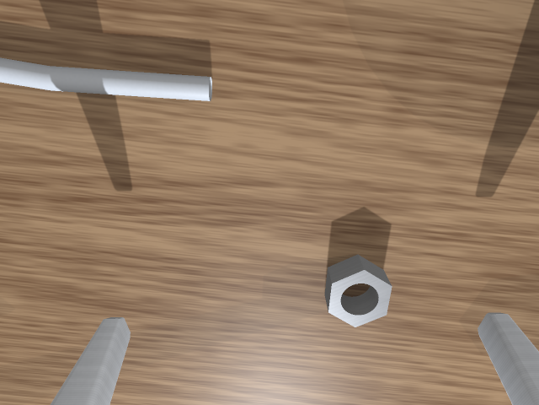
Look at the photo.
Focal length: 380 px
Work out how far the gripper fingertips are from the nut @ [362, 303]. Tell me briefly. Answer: Looks like 29mm.
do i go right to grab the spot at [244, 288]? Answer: no
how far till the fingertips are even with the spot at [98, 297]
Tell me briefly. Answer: 21mm from the fingertips.
